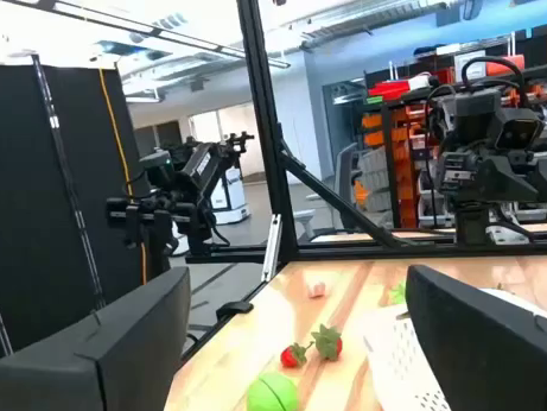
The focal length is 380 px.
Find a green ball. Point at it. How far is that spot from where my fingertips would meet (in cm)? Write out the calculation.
Where the fingertips would meet: pixel (297, 281), depth ≈ 10.9 cm
Green ball: pixel (273, 392), depth ≈ 36.0 cm
Ahead = object depth − fingertip depth = 36.0 − 10.9 = 25.1 cm
Right of the fingertips ≈ 0.2 cm
Down from the fingertips ≈ 14.7 cm
Distance = √(ahead² + right² + down²) = √(25.1² + 0.2² + 14.7²) = 29.1 cm
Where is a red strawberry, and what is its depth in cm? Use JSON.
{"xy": [294, 354], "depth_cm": 45.4}
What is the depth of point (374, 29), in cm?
454.1
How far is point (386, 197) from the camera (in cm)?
279.0
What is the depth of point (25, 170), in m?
2.057
